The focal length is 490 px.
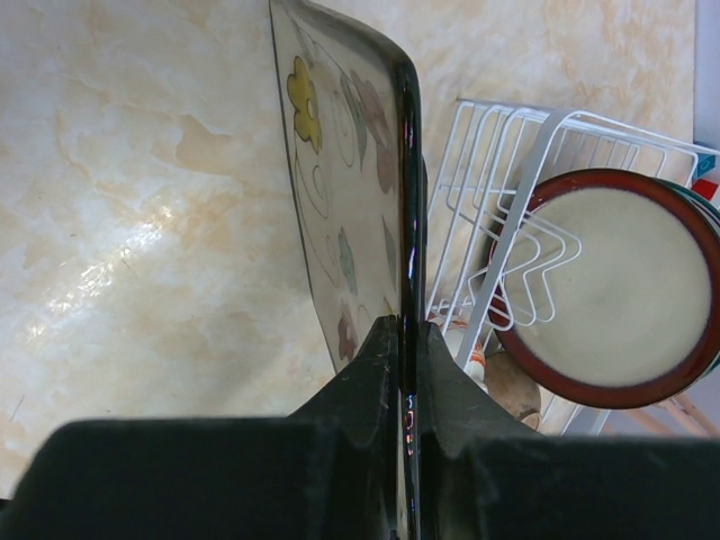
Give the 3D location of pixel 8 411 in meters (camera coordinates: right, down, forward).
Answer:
(-0.203, 0.082, 0.301)

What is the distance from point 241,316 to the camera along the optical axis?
0.35 metres

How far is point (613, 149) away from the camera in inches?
19.78

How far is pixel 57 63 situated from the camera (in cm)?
23.5

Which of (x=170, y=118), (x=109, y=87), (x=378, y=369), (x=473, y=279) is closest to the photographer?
(x=378, y=369)

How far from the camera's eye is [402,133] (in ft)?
0.37

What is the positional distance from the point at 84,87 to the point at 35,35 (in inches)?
1.03

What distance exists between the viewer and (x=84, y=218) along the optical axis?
272mm

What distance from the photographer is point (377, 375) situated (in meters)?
0.10

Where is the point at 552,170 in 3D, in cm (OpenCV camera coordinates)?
(19.1, -9.8, 46.4)

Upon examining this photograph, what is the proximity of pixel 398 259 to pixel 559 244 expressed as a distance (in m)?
0.32

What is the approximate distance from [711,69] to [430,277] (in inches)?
17.16

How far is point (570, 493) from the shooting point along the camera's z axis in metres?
0.03

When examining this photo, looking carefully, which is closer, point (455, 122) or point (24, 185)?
point (24, 185)

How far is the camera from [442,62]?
0.34 meters

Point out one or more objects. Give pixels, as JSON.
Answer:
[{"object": "square leaf-patterned plate", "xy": [344, 204]}]

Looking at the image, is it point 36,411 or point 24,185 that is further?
point 36,411

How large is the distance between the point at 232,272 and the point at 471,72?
22.7 centimetres
